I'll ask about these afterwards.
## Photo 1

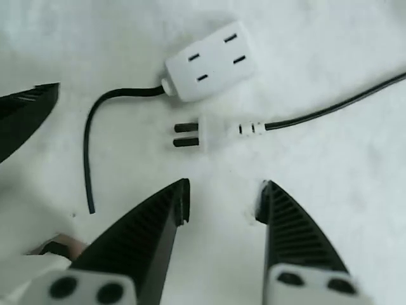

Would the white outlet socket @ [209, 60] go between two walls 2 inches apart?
Yes
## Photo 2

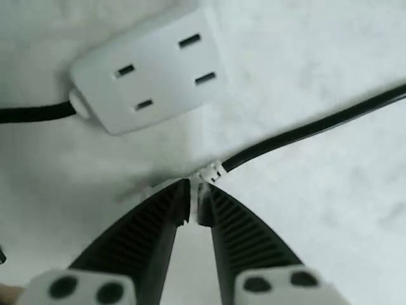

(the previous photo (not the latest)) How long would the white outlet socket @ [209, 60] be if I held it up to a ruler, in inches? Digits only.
2.0
